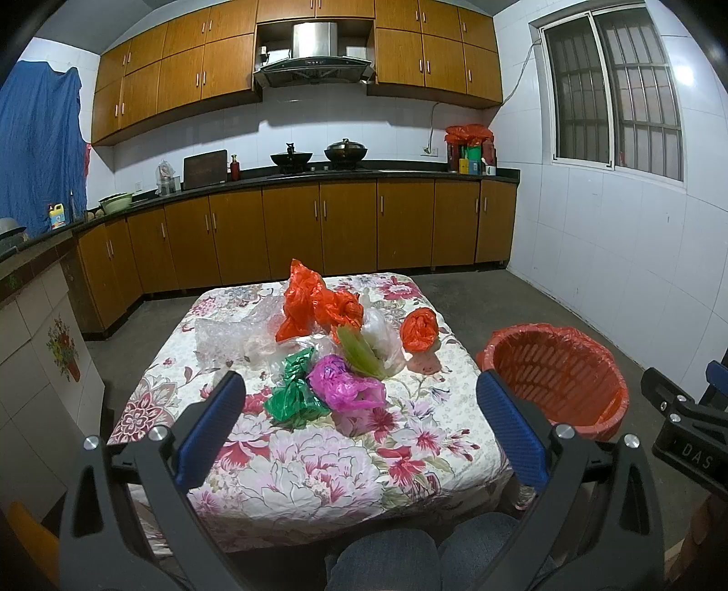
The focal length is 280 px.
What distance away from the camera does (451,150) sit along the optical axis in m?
2.156

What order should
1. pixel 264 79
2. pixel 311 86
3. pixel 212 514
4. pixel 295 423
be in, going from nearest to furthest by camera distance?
1. pixel 212 514
2. pixel 295 423
3. pixel 264 79
4. pixel 311 86

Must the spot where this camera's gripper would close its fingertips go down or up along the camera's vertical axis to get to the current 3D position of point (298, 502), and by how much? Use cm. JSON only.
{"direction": "down", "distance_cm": 17.2}

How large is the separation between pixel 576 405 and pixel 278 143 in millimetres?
2467

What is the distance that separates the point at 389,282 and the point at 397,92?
6.645 ft

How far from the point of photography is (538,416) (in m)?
0.076

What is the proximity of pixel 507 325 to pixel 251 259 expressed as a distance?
1.699 meters

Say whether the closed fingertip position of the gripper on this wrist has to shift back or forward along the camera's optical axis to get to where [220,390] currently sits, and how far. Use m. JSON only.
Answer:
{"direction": "back", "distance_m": 0.039}

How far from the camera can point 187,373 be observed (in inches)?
15.19

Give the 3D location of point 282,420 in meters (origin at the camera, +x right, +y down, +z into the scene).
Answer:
(-0.099, 0.155, 0.315)

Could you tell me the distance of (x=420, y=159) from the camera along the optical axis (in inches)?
88.69

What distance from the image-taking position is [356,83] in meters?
1.886

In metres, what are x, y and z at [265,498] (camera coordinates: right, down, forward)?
(-0.099, 0.206, 0.218)

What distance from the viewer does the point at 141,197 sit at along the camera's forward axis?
1909 millimetres

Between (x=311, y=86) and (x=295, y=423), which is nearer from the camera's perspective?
(x=295, y=423)

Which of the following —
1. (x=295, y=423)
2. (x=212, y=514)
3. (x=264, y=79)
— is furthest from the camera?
(x=264, y=79)

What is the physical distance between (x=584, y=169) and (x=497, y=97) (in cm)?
108.1

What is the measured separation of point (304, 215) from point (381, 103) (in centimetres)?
127.5

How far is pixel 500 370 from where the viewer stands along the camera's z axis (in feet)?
1.563

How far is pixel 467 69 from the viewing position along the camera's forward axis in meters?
1.606

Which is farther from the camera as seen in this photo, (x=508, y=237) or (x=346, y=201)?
(x=508, y=237)

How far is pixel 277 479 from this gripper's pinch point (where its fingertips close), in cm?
21.2

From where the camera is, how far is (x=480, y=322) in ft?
4.874

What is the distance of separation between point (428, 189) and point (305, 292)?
1661 millimetres

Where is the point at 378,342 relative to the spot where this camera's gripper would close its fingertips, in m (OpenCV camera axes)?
(0.024, 0.029, 0.263)

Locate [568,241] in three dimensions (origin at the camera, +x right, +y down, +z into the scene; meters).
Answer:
(1.379, -0.370, 1.471)

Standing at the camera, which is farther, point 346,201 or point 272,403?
point 346,201
